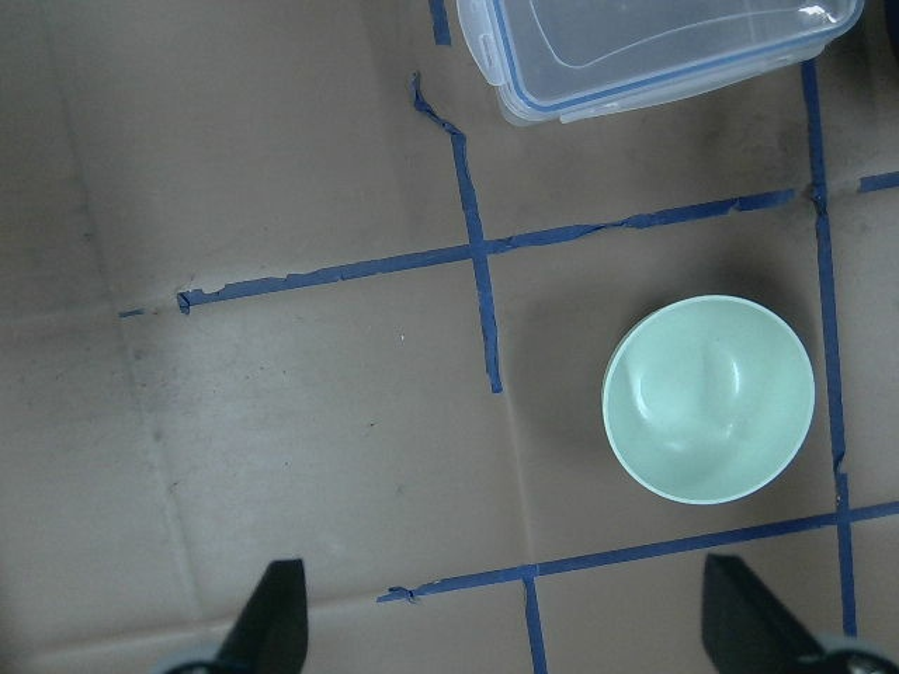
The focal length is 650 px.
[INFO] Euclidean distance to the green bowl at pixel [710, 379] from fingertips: 342 mm
